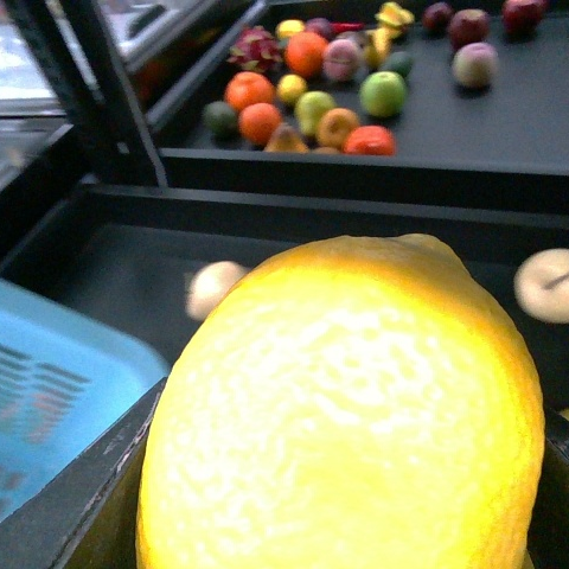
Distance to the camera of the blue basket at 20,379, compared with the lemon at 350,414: farther.
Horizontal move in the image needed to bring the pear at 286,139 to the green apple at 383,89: right.
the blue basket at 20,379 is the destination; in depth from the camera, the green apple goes closer
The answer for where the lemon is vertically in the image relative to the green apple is down.
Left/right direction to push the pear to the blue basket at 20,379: left.
